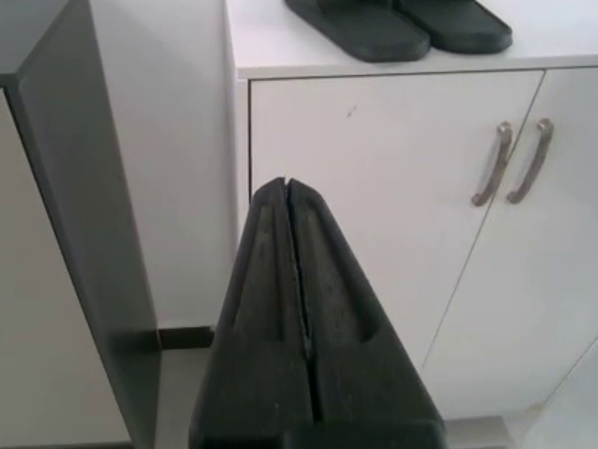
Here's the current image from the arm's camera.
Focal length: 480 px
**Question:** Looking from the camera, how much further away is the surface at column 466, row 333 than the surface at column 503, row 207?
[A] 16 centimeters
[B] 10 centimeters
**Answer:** [A] 16 centimeters

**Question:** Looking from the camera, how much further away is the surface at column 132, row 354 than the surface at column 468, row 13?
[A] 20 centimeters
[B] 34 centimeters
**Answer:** [B] 34 centimeters

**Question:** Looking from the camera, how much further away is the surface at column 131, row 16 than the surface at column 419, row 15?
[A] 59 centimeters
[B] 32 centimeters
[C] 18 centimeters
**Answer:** [C] 18 centimeters

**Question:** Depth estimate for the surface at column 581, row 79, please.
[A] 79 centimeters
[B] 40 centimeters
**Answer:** [B] 40 centimeters

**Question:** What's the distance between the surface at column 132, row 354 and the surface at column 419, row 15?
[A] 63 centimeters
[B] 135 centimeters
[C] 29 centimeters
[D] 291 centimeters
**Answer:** [A] 63 centimeters

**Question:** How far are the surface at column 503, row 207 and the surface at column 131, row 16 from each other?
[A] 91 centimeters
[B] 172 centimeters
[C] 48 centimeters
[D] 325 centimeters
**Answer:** [C] 48 centimeters

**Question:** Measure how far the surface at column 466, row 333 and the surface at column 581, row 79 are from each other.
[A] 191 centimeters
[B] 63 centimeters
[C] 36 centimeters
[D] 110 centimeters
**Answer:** [C] 36 centimeters

